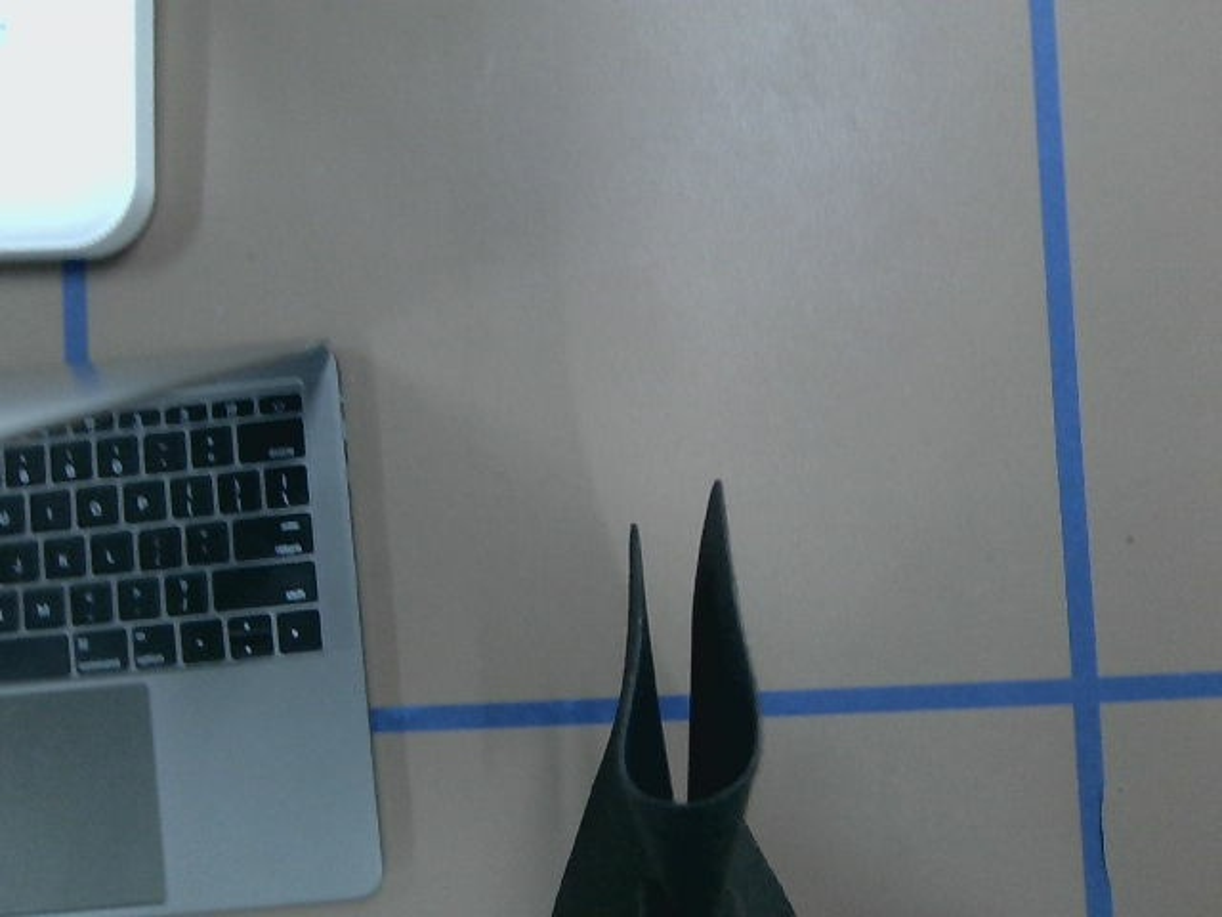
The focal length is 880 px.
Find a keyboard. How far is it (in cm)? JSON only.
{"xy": [159, 526], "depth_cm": 34.7}
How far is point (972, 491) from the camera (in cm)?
34.4
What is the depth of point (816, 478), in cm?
34.7
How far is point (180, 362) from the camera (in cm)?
35.4
